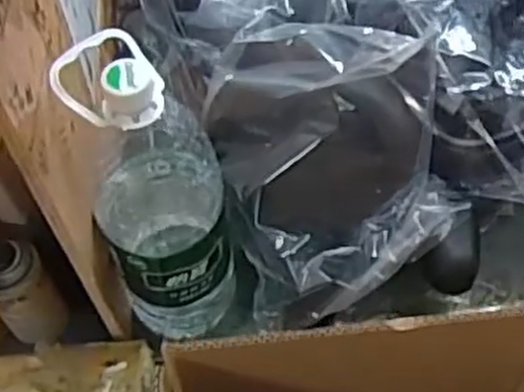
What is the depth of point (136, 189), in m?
0.546
